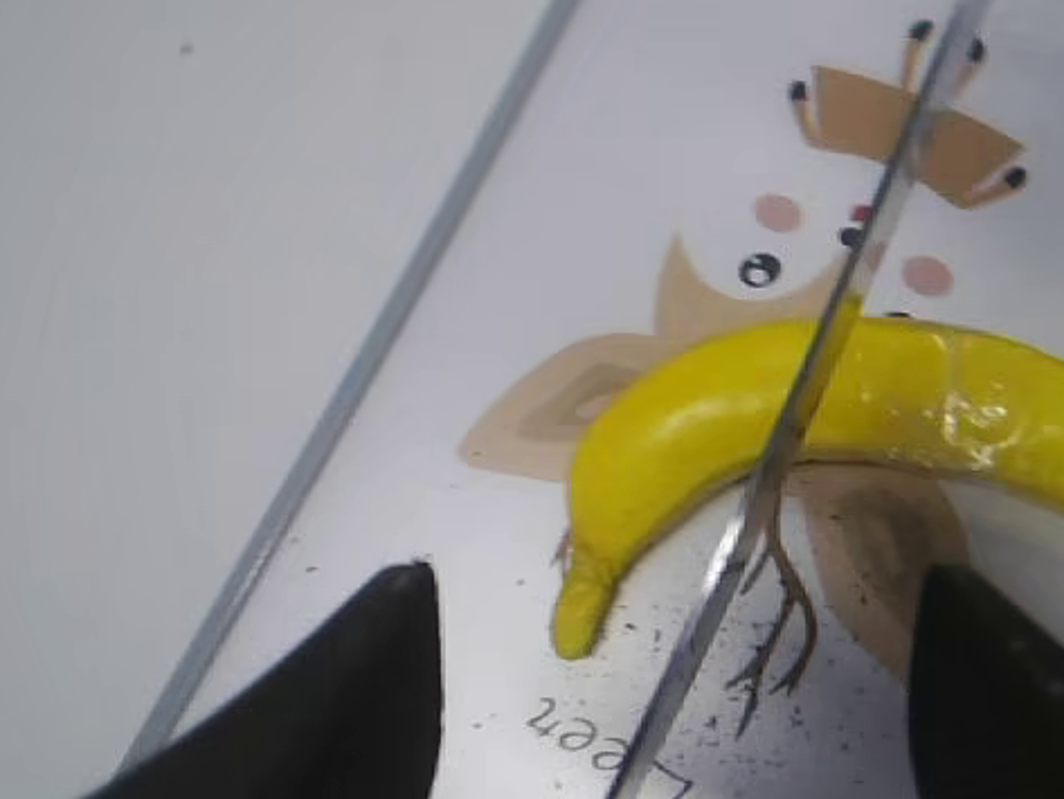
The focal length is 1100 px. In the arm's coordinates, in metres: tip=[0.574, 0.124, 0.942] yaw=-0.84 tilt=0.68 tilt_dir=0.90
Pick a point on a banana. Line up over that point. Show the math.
Banana: pixel (934, 399)
Going straight down, the gripper lands at: (745, 689)
Error right in the image ≈ 0.045 m
Error up in the image ≈ 0.063 m
Image right, in the arm's axes = (cos(yaw), sin(yaw)) = (cos(-0.84), sin(-0.84)) = (0.667, -0.745)
Image up, in the arm's axes = (-sin(yaw), cos(yaw)) = (0.745, 0.667)
Move = error right × image right + error up × image up = 0.045 × (0.667, -0.745) + 0.063 × (0.745, 0.667) = (0.077, 0.008) m
New position = tip + move = (0.574, 0.124) + (0.077, 0.008) = (0.651, 0.132) m
Distance to move = √(0.077² + 0.008²) = 0.077 m
Lined up before moving (within 0.02 m)? 0.077 ≥ 0.02, so no
